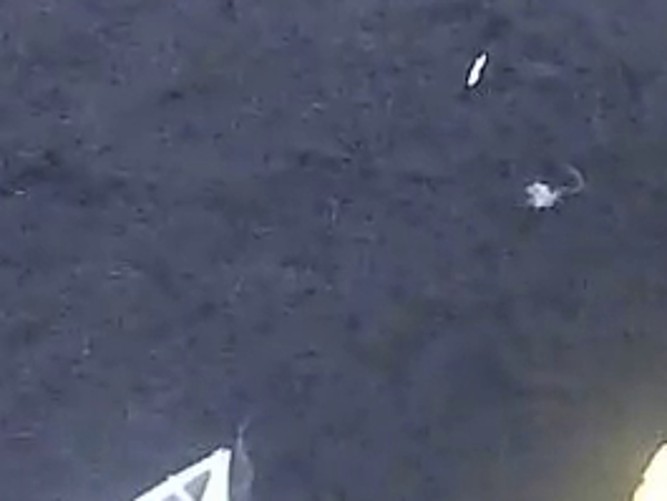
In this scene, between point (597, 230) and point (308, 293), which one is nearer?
point (308, 293)

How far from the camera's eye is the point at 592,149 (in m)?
0.232

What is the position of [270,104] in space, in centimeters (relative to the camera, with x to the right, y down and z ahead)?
(-1.1, -2.6, 21.0)

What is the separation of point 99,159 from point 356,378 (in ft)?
0.187

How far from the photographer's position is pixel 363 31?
223 millimetres

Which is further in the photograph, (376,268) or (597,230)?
(597,230)

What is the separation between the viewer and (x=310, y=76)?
21.5 cm

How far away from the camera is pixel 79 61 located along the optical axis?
20.0cm

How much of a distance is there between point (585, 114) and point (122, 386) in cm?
11.2

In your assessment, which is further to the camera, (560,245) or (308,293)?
(560,245)

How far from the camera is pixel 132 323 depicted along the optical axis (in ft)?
0.609

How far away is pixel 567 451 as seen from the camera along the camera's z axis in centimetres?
20.5

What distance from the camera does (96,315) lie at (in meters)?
0.184

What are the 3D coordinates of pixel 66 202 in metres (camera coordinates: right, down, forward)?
(-0.044, -0.008, 0.189)

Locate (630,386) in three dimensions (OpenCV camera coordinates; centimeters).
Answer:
(5.6, 2.6, 21.5)

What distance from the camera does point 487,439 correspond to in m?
0.200

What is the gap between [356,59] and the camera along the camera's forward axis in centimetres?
22.0

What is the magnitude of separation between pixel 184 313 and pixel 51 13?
2.26 inches

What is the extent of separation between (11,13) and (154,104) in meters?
0.028

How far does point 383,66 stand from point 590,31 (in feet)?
0.167
